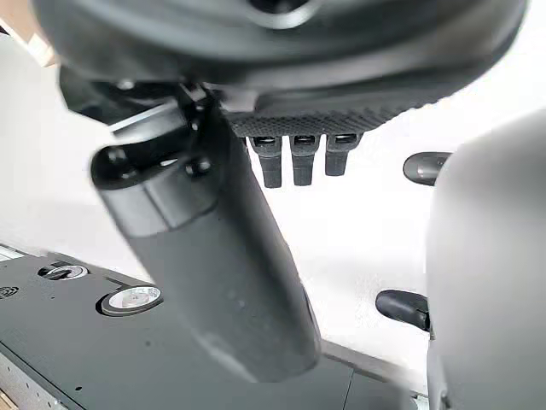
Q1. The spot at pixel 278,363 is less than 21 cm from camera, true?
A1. yes

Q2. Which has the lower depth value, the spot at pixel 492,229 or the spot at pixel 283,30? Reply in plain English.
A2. From the camera's viewpoint, the closer of the spot at pixel 492,229 and the spot at pixel 283,30 is the spot at pixel 283,30.

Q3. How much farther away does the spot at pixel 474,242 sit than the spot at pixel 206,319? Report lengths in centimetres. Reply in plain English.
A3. The camera's distance to the spot at pixel 474,242 is greater than its distance to the spot at pixel 206,319 by 2.4 cm.

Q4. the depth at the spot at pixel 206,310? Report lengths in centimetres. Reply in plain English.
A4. The spot at pixel 206,310 appears at a camera distance of 7.4 cm.

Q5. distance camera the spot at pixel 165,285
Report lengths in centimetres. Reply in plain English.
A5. The distance between the lens and the spot at pixel 165,285 is 7.1 cm.

